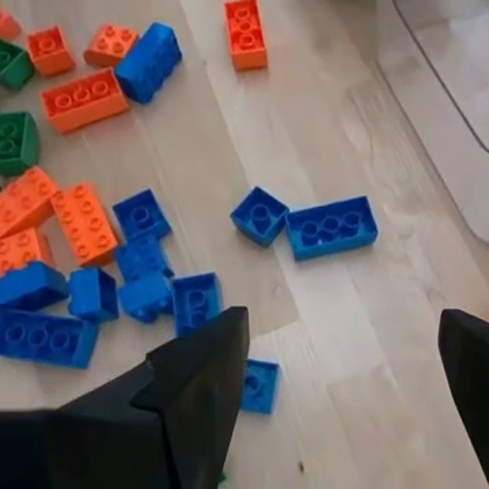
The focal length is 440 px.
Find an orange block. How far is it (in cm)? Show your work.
Location: (86, 101)
Opposite edges: (47, 115), (119, 88)
Apparent size = sqrt((119 - 47)^2 + (115 - 88)^2) = 77 px
Actual size: about 6.4 cm
Depth = focal length * actual size / apparent size = 440 * 6.4 / 77 = 36.6 cm
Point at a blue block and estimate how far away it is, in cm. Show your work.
Location: (330, 228)
Opposite edges: (289, 238), (374, 218)
Apparent size = sqrt((374 - 289)^2 + (238 - 218)^2) = 87 px
Actual size: about 6.5 cm
Depth = focal length * actual size / apparent size = 440 * 6.5 / 87 = 32.9 cm
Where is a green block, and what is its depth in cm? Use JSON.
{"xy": [11, 155], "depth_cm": 35.1}
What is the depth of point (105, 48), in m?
0.39
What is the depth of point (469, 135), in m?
0.29
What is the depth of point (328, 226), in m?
0.34
